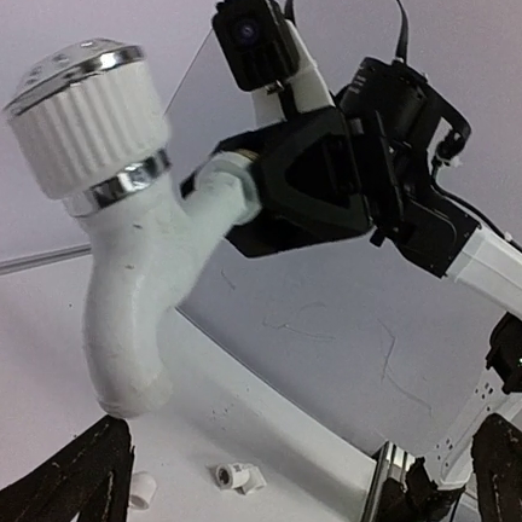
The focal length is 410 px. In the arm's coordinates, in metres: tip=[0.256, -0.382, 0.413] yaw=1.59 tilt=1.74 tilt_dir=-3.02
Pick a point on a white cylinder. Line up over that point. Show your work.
White cylinder: at (143, 488)
Spot straight below the gripper: below the image
Offset right in the image ≈ -0.001 m
Offset up in the image ≈ 0.207 m
Image right, in the arm's axes = (cos(yaw), sin(yaw)) = (cos(1.59), sin(1.59)) = (-0.019, 1.000)
Image up, in the arm's axes = (-sin(yaw), cos(yaw)) = (-1.000, -0.019)
Move = offset right × image right + offset up × image up = -0.001 × (-0.019, 1.000) + 0.207 × (-1.000, -0.019) = (-0.207, -0.005) m
New position = tip + move = (0.256, -0.382) + (-0.207, -0.005) = (0.049, -0.387) m
Distance to move = √((-0.207)² + (-0.005)²) = 0.207 m
Lined up already (within 0.02 m)? 0.207 ≥ 0.02, so no
